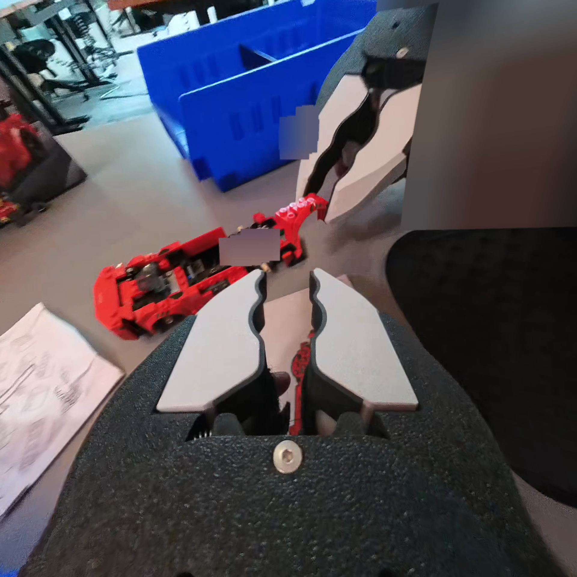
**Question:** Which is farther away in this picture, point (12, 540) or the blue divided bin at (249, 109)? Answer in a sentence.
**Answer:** The blue divided bin at (249, 109) lies farther out.

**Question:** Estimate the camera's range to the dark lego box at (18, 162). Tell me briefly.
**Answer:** About 30.0 cm from the camera.

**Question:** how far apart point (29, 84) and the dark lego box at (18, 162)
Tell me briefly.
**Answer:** About 310.7 cm apart.

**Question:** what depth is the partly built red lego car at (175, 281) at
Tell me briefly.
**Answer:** About 20.9 cm from the camera.

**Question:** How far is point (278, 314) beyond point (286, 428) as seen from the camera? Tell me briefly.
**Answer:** Close to 4.5 cm.

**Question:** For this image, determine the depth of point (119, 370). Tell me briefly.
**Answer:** 18.2 cm, roughly.

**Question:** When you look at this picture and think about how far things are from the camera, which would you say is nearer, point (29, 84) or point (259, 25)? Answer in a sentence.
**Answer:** That would be point (259, 25).

